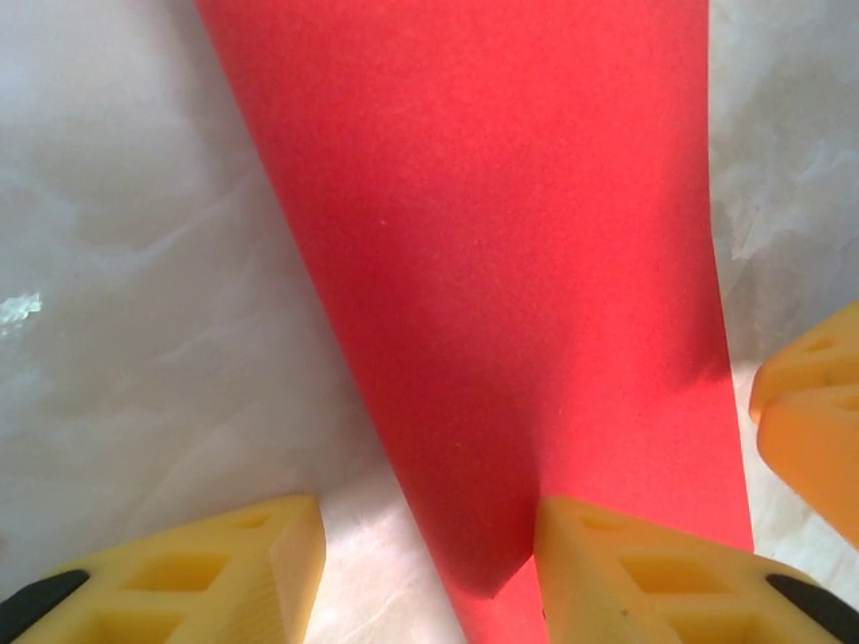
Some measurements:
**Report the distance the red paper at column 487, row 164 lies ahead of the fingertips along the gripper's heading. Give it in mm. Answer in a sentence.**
The axial distance from the jaws to the red paper at column 487, row 164 is 23 millimeters.

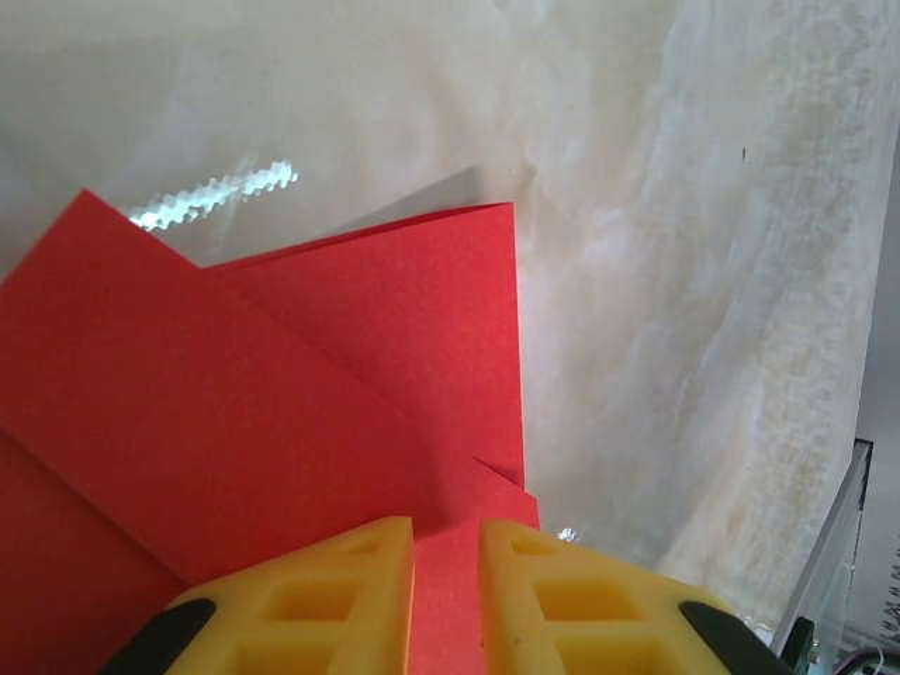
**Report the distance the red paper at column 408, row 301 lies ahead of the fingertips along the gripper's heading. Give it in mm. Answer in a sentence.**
The axial distance from the jaws to the red paper at column 408, row 301 is 6 millimeters.

